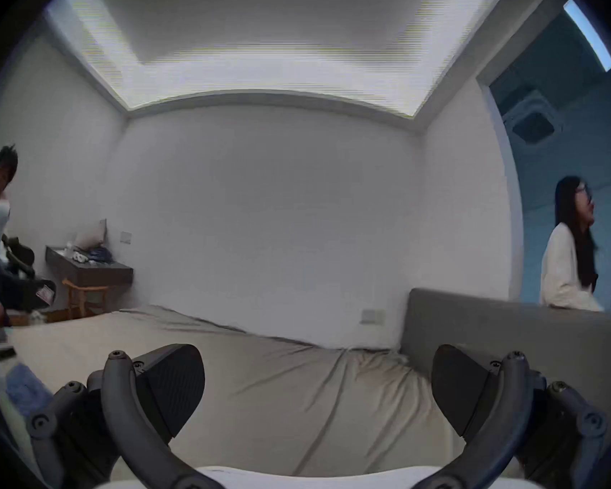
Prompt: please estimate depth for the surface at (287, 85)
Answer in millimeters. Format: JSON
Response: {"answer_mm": 1366}

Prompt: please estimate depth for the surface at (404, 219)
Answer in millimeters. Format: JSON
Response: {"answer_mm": 1399}

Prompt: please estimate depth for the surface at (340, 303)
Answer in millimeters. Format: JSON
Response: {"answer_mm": 1347}

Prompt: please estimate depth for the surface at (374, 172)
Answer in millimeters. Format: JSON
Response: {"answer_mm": 1444}

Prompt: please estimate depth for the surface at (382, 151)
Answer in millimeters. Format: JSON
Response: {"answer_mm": 1466}

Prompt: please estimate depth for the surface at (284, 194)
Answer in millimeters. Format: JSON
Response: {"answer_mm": 1433}

